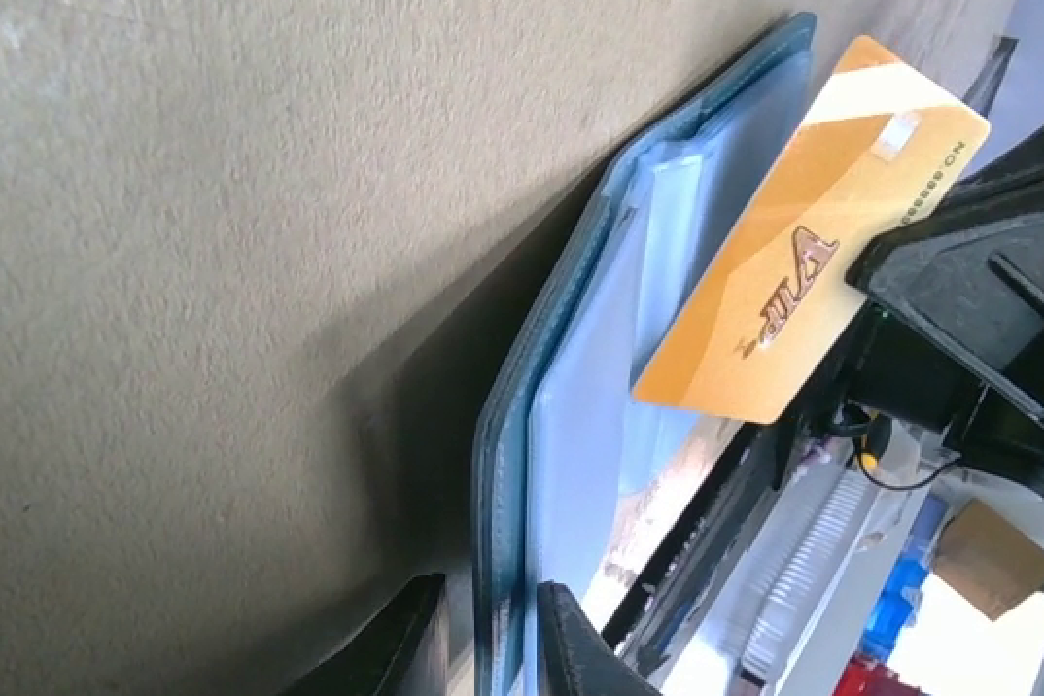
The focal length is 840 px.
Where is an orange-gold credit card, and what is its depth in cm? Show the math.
Position in the image: (889, 137)
Edge pixels: (708, 412), (926, 78)
Span in pixels = √((926 − 708)² + (412 − 78)²) = 399 px
Real span ≈ 8.5 cm
Distance = focal length × real span / span in pixels = 840 × 8.5 / 399 = 17.9 cm
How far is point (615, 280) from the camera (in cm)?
13.7
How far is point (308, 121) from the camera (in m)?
0.088
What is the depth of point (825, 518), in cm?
80.6
